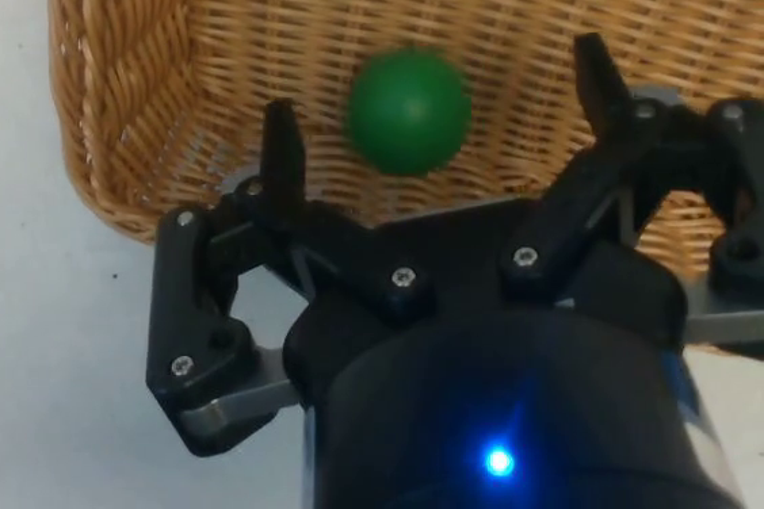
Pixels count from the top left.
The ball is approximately 4.3 centimeters in width.
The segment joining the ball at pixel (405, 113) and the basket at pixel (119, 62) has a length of 9.6 centimeters.
